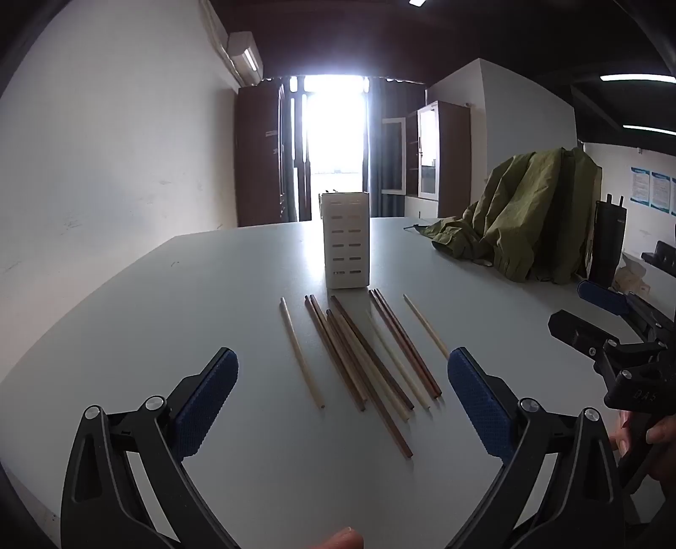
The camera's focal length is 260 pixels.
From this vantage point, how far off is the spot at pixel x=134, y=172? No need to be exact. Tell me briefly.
Approximately 689mm.
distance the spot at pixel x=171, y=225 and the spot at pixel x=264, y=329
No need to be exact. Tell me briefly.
About 1079mm, straight-line.
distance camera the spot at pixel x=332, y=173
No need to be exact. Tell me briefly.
Approximately 3309mm.
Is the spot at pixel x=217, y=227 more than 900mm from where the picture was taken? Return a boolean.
true
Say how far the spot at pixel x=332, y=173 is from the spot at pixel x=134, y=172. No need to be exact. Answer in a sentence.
It comes to 2887mm.
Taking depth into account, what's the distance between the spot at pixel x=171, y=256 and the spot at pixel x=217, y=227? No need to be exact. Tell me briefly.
1181mm or so.
